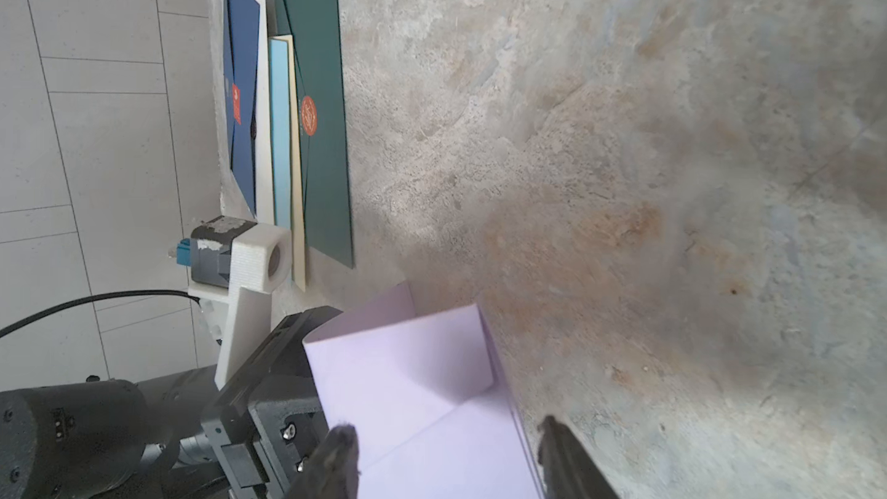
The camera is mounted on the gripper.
Input: Is the lilac envelope @ (408,375) on the left or right of the gripper as seen in the photo?
Output: left
Input: For the fingertips to meet the dark green envelope @ (305,0), what sideways, vertical and forward/back shift is required?
Output: 11.6 cm to the left / 7.7 cm up / 30.1 cm forward
Input: How far forward must the end effector still travel before its fingertips draw even with the lilac envelope @ (408,375)?
Output: 2.2 cm
